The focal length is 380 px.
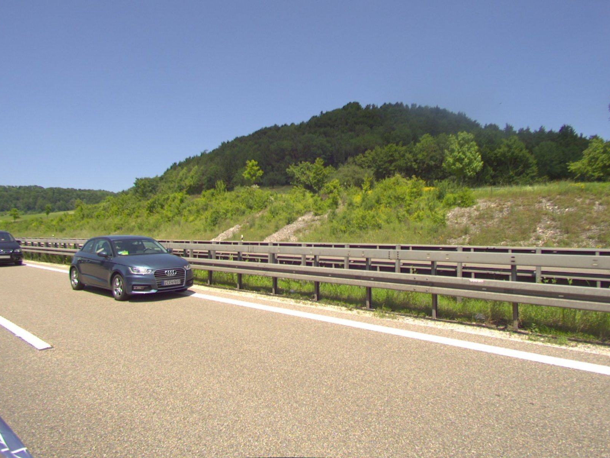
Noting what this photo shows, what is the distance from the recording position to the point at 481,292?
19.9ft

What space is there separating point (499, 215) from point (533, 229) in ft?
13.8

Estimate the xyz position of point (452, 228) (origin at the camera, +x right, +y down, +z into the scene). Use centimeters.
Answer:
(1168, -4, 3069)

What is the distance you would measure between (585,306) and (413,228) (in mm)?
27922

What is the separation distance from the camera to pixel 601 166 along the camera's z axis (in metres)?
44.0

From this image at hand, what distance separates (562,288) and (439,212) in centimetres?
2863

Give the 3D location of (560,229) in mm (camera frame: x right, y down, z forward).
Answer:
(17196, 33, 26377)

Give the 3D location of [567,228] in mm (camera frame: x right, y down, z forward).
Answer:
(17323, -64, 25905)

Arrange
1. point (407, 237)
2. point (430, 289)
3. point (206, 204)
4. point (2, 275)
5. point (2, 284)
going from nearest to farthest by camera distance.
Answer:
point (430, 289) → point (2, 284) → point (2, 275) → point (407, 237) → point (206, 204)

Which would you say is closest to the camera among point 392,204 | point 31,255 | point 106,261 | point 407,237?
point 106,261

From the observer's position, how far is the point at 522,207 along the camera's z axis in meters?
31.3

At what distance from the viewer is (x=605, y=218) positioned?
1017 inches

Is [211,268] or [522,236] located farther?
[522,236]

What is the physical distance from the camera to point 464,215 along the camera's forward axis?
107ft

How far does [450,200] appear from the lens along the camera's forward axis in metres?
34.8

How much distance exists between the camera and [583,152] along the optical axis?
158 feet

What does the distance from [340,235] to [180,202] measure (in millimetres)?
38134

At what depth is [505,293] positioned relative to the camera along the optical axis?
587 cm

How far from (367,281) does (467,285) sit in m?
1.81

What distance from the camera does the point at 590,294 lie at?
5.27m

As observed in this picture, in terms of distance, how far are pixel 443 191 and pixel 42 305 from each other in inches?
1368

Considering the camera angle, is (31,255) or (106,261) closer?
(106,261)

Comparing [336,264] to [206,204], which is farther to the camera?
[206,204]
